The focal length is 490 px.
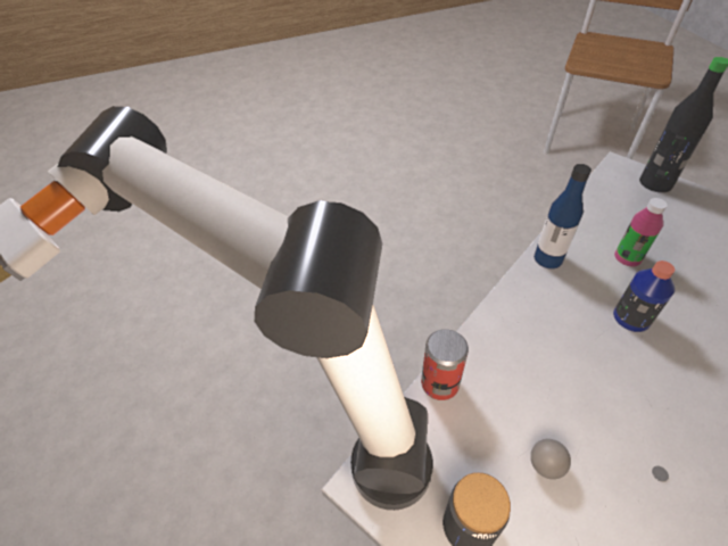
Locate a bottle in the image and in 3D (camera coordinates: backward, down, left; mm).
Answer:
(640, 233), at (-941, -76, -536)

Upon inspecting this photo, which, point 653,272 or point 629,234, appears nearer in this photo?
point 653,272

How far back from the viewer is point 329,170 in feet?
8.133

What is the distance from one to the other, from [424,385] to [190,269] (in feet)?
4.960

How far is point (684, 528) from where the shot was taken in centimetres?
68.4

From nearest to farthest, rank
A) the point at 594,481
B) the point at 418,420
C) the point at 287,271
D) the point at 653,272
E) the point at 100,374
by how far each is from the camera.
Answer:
the point at 287,271 < the point at 418,420 < the point at 594,481 < the point at 653,272 < the point at 100,374

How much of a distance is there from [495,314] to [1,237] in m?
0.778

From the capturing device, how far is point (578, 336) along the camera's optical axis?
897 millimetres

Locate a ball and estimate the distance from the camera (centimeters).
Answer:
(551,458), 69.8 centimeters

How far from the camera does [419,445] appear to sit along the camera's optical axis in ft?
2.122

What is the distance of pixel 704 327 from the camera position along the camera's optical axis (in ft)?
2.962

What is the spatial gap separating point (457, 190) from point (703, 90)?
137.9 centimetres

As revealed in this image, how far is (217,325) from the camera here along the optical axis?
185.8 centimetres

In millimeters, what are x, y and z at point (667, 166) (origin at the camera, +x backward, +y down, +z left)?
(-1102, -241, -687)

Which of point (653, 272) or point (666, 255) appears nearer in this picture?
point (653, 272)

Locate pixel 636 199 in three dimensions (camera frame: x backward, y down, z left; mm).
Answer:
(-1140, -172, -638)

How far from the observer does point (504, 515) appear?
0.589m

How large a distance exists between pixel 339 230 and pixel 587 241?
825 mm

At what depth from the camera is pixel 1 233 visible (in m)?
0.576
